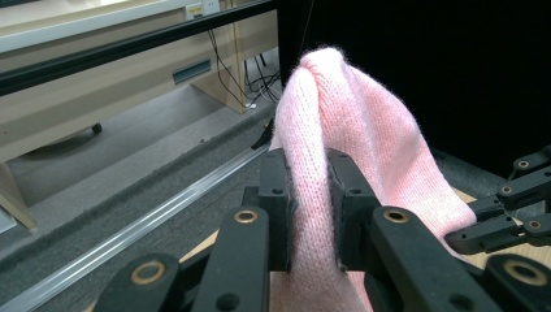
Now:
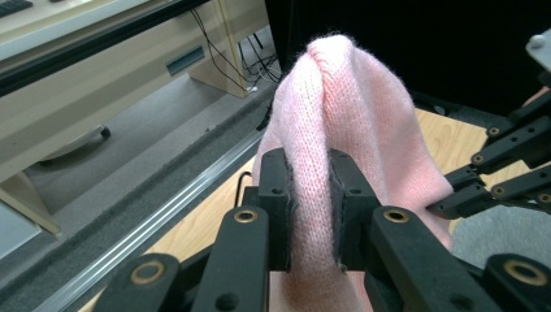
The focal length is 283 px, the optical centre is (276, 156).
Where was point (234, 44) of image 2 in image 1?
[241, 61]
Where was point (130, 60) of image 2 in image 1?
[138, 64]
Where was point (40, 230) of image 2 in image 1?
[15, 224]
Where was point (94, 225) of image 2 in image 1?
[73, 224]
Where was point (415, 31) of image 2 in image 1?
[414, 81]
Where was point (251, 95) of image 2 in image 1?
[249, 112]
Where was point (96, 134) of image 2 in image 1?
[88, 129]
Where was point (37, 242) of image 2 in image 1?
[9, 235]
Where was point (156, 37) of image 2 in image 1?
[168, 45]
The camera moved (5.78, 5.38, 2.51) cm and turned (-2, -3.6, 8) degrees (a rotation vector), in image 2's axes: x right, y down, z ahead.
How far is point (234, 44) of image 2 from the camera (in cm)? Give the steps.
Same point in image 1: (241, 61)
Lens distortion: small
Corrected for the turn = (241, 61) rotated by (2, 3.6, -8) degrees = (245, 55)
Parallax in x = 245 - 234 = 11 px
Pixels from centre = 245 - 276 = -31 px
Depth = (focal length · move right - pixels from centre · move ahead) / parallax = (283 · 5.78 - (-31) · 2.51) / 11 = (1635.74 - (-77.81)) / 11 = 1713.55 / 11 = 155.8 cm
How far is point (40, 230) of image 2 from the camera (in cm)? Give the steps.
Same point in image 1: (15, 224)
Lens distortion: small
Corrected for the turn = (15, 224) rotated by (2, 3.6, -8) degrees = (59, 243)
Parallax in x = 59 - 40 = 19 px
Pixels from centre = 59 - 276 = -217 px
Depth = (focal length · move right - pixels from centre · move ahead) / parallax = (283 · 5.78 - (-217) · 2.51) / 19 = (1635.74 - (-544.67)) / 19 = 2180.41 / 19 = 114.8 cm
